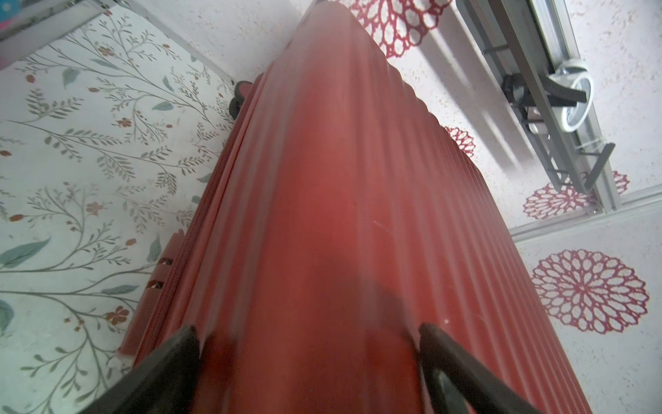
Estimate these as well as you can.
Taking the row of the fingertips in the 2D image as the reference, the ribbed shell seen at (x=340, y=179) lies above it.
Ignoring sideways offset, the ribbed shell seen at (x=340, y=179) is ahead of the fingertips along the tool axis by 53 mm.
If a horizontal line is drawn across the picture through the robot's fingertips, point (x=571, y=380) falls below it.
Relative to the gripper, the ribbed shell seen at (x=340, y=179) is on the right.
